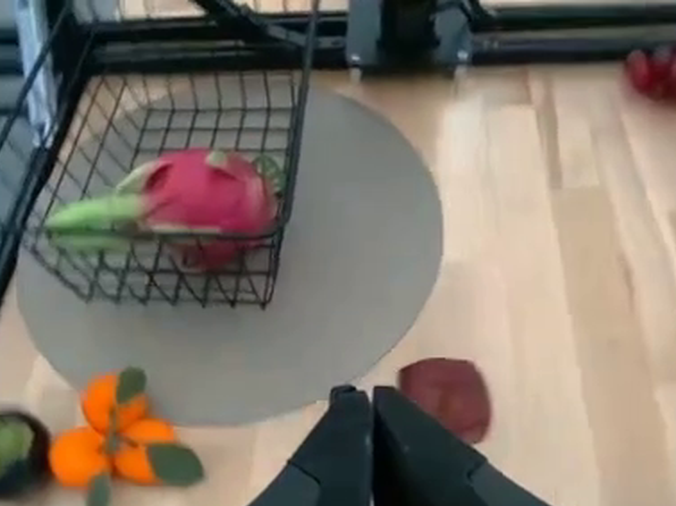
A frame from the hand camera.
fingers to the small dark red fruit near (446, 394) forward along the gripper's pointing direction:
21.6 cm
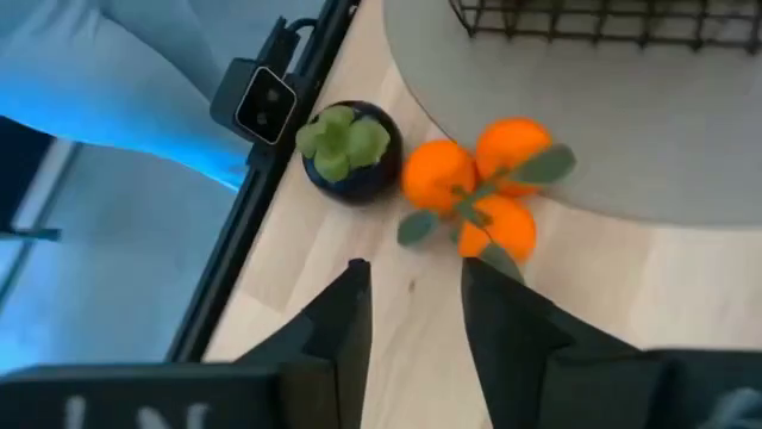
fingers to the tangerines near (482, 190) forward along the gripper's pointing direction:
10.1 cm
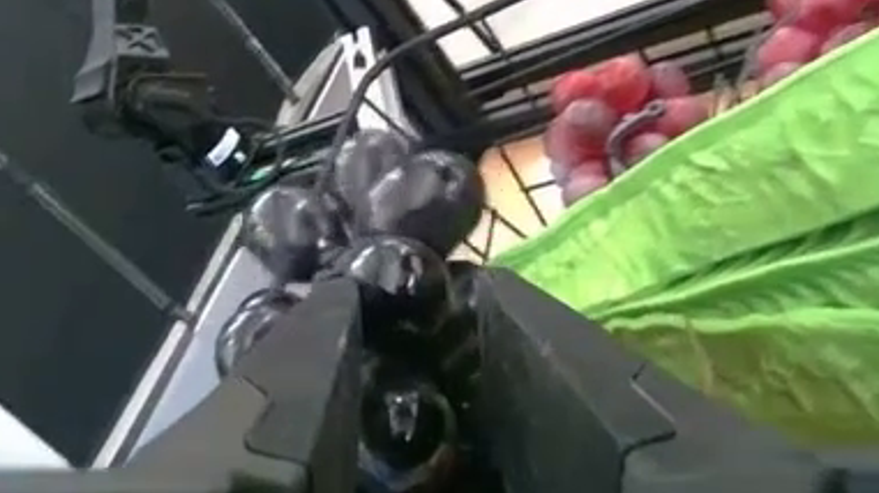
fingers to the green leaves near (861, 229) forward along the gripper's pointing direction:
1.9 cm
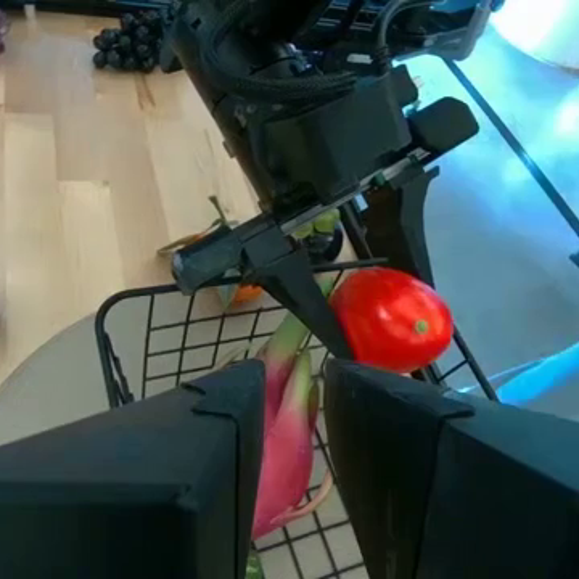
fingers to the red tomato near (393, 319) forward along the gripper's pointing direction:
14.7 cm
